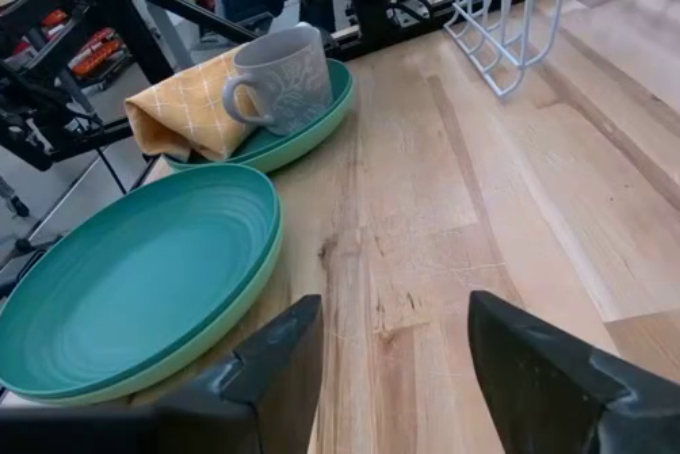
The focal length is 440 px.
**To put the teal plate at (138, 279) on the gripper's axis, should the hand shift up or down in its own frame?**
Down

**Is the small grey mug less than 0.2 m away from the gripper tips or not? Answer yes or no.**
No

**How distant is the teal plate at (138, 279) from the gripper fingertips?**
0.380 m

